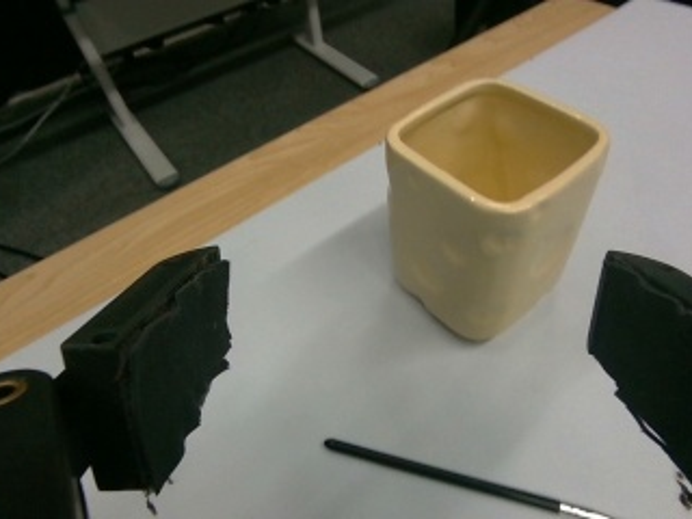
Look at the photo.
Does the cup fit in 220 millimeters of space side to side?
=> yes
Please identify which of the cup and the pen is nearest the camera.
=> pen
